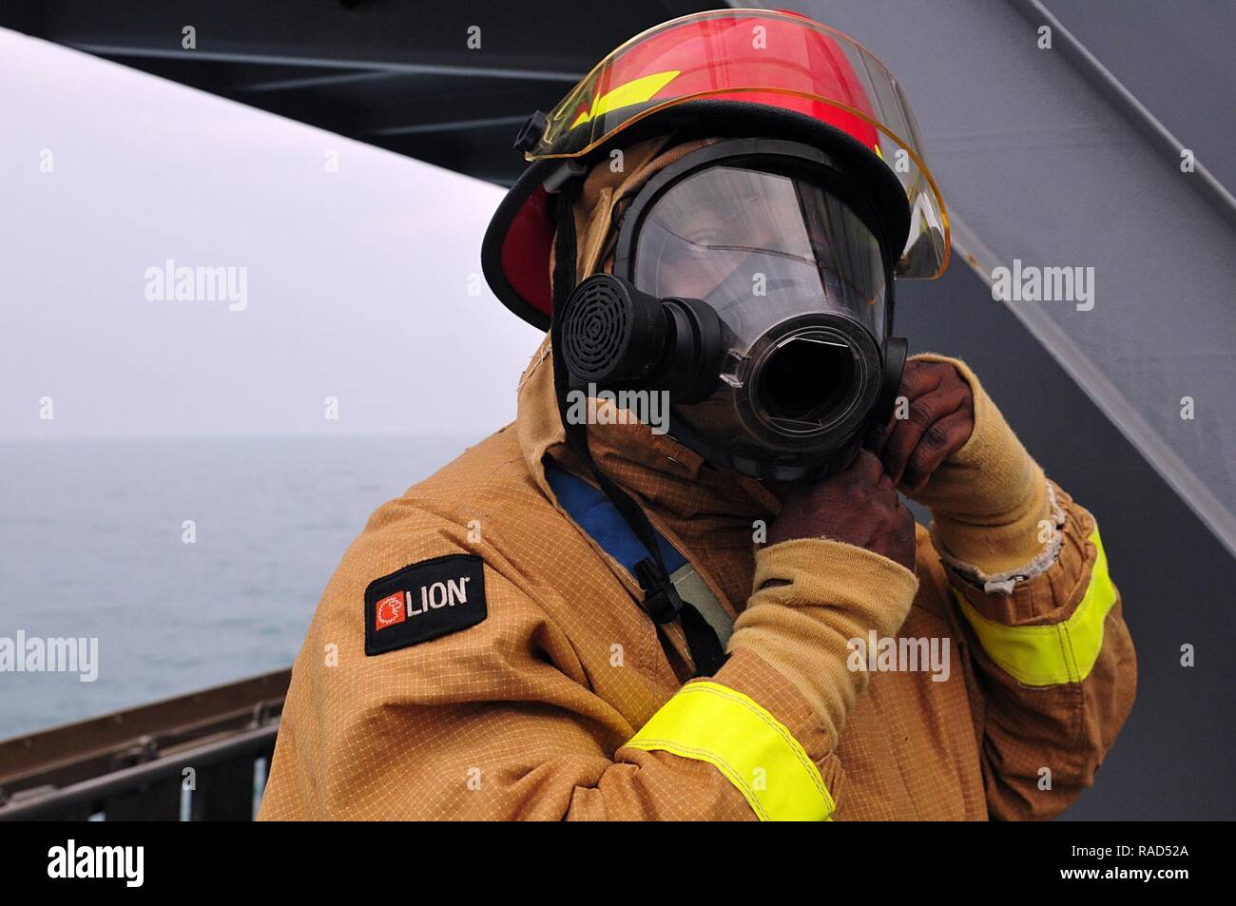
Prompt: the depth at the face mask, in mm? Number only.
Response: 987

Prompt: I'm curious how wide the firefighter is. In mm, please. Number only.
Response: 530

Prompt: Tell me the width of the turnout coat sleeve at column 491, row 701 in the real world. In mm, please. Number only.
Response: 183

Prompt: Test: the black rubber mask frame width greater than 240 mm?
Response: Nope

